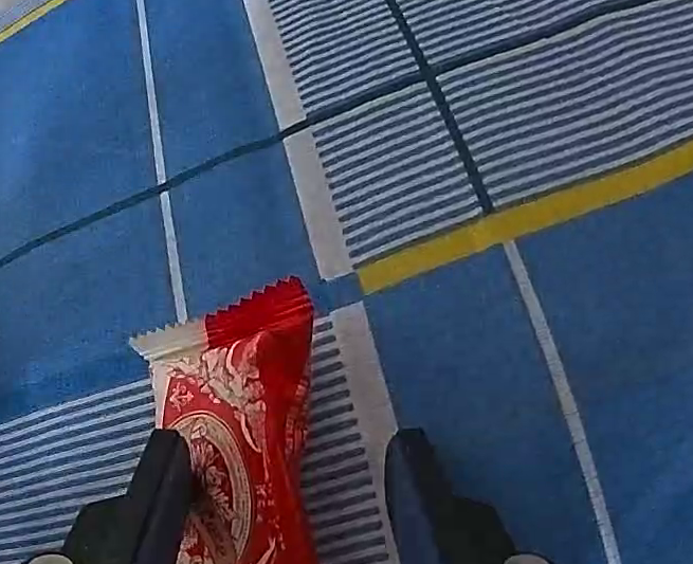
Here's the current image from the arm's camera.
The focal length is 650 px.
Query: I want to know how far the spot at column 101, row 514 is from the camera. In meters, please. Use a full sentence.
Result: Relative to the camera, the spot at column 101, row 514 sits at a depth of 0.088 metres.
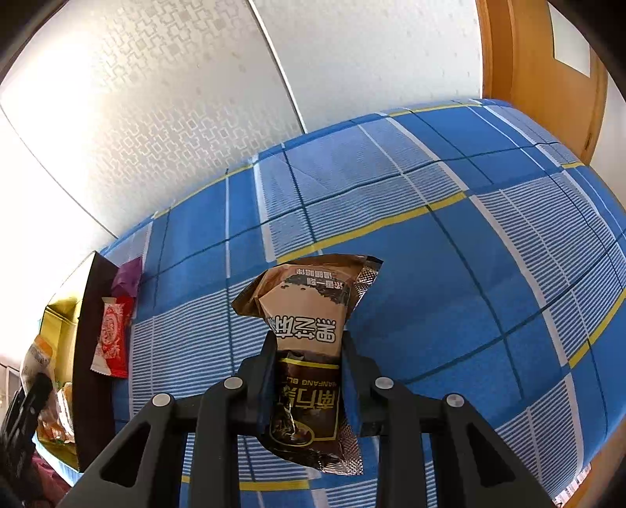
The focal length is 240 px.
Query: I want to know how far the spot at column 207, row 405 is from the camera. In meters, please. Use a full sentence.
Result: Relative to the camera, the spot at column 207, row 405 sits at a depth of 0.063 metres.
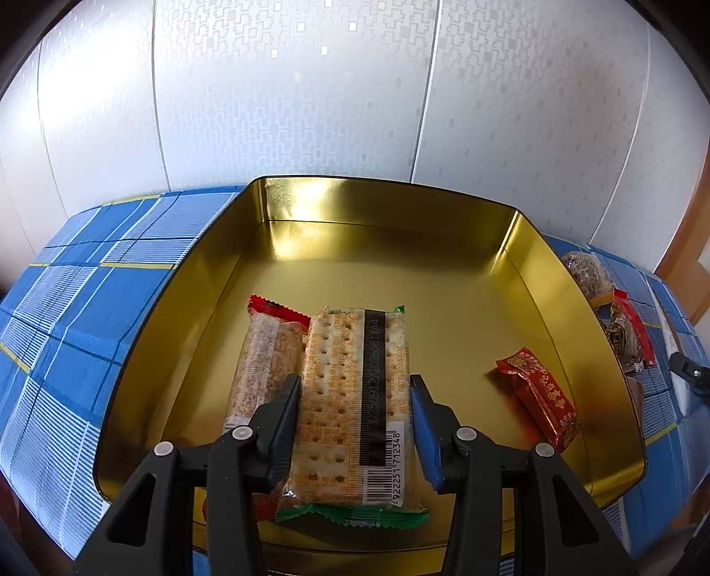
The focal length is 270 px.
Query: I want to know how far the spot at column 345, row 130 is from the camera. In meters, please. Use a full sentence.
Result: Relative to the camera, the spot at column 345, row 130 sits at a depth of 0.301 metres.
